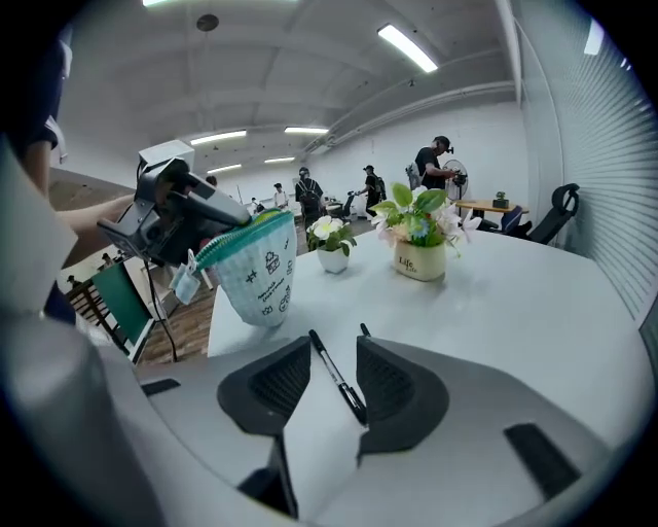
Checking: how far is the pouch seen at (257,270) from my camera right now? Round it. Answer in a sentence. It's 0.2 metres away.
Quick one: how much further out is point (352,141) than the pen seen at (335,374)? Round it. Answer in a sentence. Point (352,141) is farther by 4.1 metres.
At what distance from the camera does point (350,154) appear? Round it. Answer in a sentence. It's 4.5 metres away.
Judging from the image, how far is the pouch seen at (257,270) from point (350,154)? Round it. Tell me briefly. Approximately 5.6 metres.
